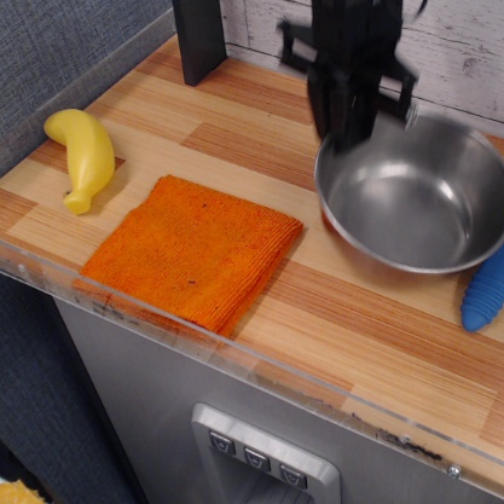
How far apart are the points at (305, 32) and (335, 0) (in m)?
0.047
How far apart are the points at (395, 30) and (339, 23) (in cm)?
4.3
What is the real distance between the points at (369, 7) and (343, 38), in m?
0.021
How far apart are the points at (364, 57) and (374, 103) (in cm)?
2.6
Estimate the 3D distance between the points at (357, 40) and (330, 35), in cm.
1.5
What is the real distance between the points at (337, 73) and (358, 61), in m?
0.028
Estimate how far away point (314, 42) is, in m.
0.411
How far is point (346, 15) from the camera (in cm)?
38.2
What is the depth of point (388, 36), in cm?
41.6
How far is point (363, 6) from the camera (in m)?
0.387
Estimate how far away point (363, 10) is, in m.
0.389
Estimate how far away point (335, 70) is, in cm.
42.7
